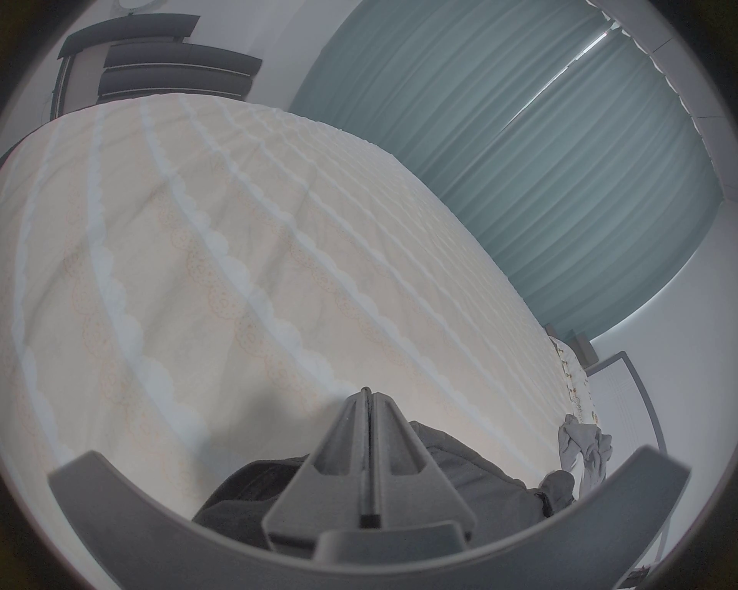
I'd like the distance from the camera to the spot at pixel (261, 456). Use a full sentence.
Looking through the camera, the spot at pixel (261, 456) is about 77 mm away.
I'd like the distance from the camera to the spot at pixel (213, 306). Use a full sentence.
Looking through the camera, the spot at pixel (213, 306) is about 102 mm away.
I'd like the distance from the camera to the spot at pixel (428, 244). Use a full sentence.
Looking through the camera, the spot at pixel (428, 244) is about 377 mm away.
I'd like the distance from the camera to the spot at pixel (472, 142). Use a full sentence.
Looking through the camera, the spot at pixel (472, 142) is about 984 mm away.
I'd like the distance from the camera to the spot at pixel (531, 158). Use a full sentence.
Looking through the camera, the spot at pixel (531, 158) is about 851 mm away.
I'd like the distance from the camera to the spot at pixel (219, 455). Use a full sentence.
Looking through the camera, the spot at pixel (219, 455) is about 65 mm away.
